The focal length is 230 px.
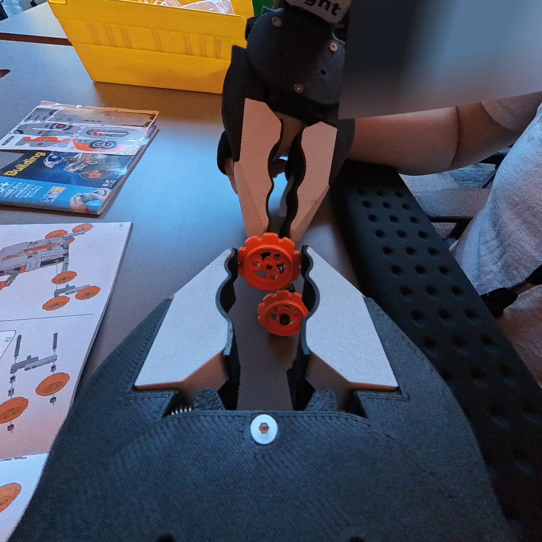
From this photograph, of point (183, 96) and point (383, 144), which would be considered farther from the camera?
point (183, 96)

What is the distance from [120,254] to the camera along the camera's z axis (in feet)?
0.677

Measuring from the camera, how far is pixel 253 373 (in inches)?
6.39

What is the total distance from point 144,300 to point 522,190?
1.121ft

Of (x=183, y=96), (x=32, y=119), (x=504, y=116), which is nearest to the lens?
(x=504, y=116)

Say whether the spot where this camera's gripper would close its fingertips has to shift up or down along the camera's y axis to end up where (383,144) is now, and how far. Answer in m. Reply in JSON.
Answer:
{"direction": "up", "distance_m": 0.135}

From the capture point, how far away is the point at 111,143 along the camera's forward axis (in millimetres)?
298

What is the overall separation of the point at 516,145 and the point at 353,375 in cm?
31.2

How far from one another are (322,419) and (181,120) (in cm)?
43.1

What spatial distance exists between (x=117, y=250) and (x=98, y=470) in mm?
204

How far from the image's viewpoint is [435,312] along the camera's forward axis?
0.179 meters

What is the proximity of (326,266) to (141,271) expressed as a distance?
16.6cm

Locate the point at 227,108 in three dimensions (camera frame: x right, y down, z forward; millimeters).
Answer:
(-27, -98, 138)

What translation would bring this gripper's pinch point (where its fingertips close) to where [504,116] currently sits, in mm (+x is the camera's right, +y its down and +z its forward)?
(261, -158, 101)

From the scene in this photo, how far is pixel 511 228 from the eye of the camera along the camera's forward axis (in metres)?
0.211

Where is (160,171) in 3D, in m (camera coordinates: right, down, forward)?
(-0.136, -0.123, 0.280)

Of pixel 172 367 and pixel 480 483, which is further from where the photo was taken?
pixel 172 367

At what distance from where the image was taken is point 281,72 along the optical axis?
14.3cm

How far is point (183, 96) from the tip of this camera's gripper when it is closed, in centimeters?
41.3

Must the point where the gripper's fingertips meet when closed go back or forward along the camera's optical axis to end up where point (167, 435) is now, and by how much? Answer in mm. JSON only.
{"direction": "back", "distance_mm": 104}

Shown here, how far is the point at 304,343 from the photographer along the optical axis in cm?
7.4

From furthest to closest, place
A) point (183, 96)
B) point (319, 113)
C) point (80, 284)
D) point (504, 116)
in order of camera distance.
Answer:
1. point (183, 96)
2. point (504, 116)
3. point (80, 284)
4. point (319, 113)

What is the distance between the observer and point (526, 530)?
114 mm

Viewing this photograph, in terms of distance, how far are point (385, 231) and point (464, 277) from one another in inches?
3.07

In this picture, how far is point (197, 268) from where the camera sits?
8.16 inches

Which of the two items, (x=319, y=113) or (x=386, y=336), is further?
(x=319, y=113)

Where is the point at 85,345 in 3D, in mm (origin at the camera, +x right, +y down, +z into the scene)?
(-128, 52, 157)
